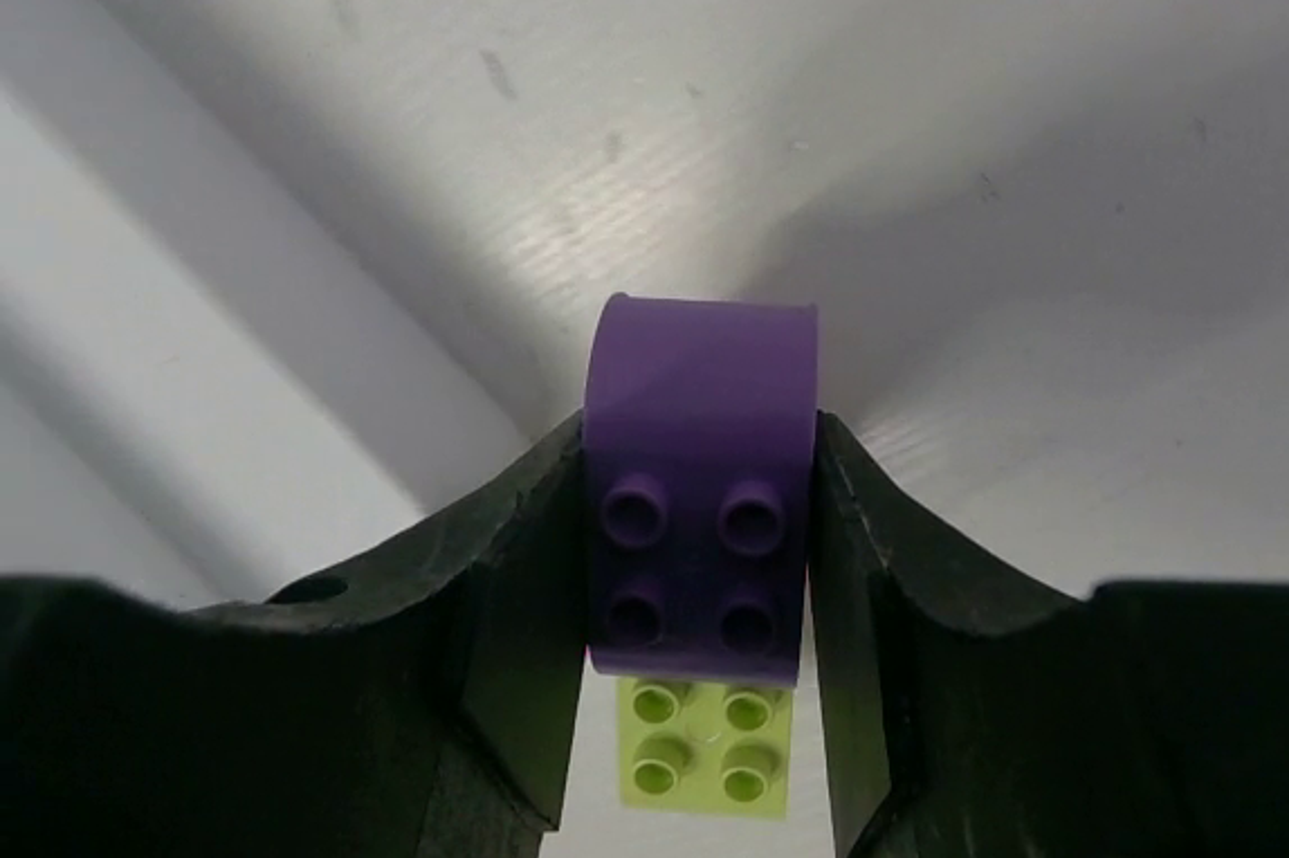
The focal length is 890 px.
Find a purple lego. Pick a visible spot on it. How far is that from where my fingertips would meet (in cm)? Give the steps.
Where the fingertips would meet: pixel (704, 433), depth ≈ 14.9 cm
Purple lego: pixel (701, 400), depth ≈ 12.6 cm
Forward = object depth - fingertip depth = 12.6 - 14.9 = -2.3 cm
Right of the fingertips ≈ 0.0 cm
Down from the fingertips ≈ -0.7 cm
Total distance = sqrt(forward^2 + right^2 + down^2) = sqrt((-2.3)^2 + 0.0^2 + (-0.7)^2) = 2.4 cm
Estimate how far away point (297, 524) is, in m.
0.220
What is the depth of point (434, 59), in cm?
18.0
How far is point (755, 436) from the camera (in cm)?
12.4
